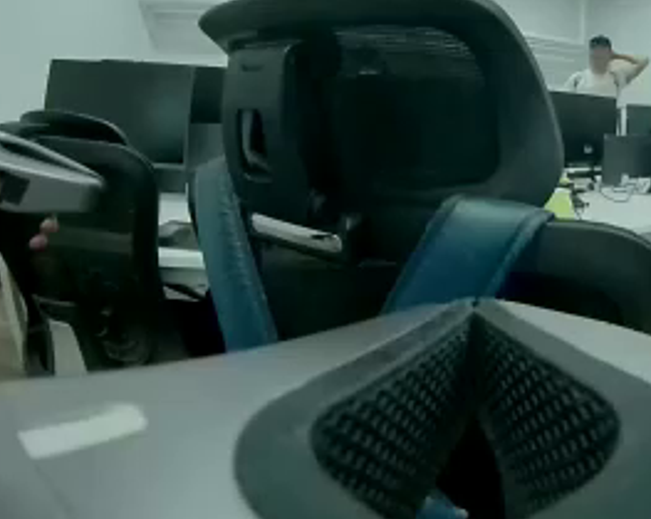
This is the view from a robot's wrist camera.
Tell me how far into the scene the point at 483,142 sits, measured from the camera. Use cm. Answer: 22.0 centimetres.
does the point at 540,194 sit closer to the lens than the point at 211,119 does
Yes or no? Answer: Yes.
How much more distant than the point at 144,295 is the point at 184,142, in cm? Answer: 39.4 centimetres.
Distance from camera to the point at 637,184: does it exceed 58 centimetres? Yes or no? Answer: Yes.
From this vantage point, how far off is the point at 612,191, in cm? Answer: 122.2 centimetres.
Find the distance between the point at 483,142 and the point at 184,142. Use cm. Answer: 114.7 centimetres.
